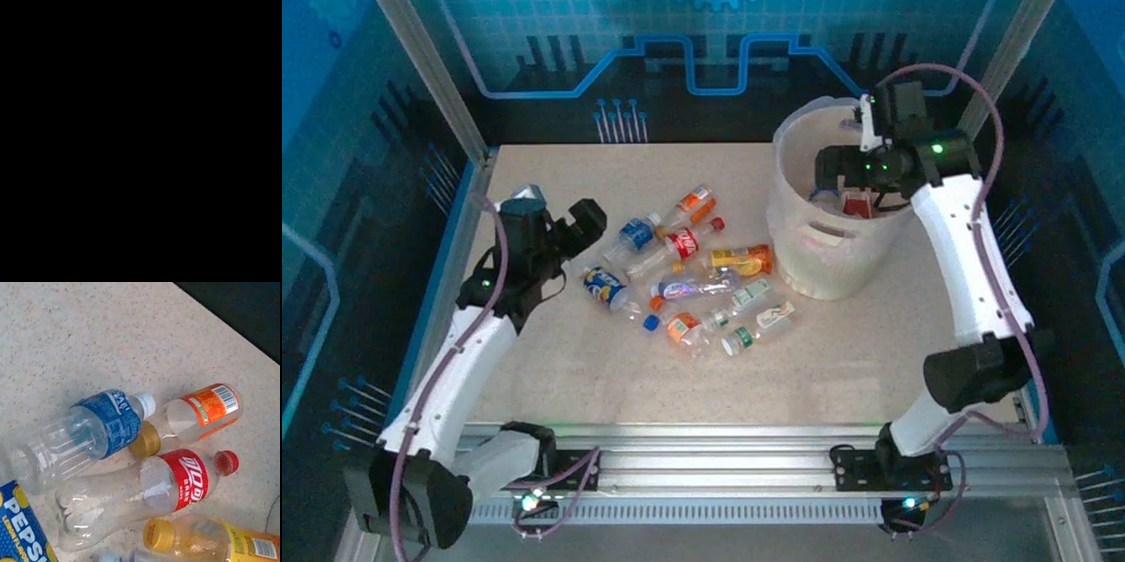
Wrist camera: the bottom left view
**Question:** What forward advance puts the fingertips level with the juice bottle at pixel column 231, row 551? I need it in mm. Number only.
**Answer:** 156

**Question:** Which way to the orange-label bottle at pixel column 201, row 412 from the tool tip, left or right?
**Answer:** right

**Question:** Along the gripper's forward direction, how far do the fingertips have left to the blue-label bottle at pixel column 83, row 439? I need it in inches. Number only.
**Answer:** 6.8

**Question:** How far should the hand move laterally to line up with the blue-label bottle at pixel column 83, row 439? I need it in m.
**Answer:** left by 0.049

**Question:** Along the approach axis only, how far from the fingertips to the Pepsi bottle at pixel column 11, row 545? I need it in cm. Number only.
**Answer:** 8.5

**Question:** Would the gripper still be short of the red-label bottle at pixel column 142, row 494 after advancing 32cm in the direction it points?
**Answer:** no

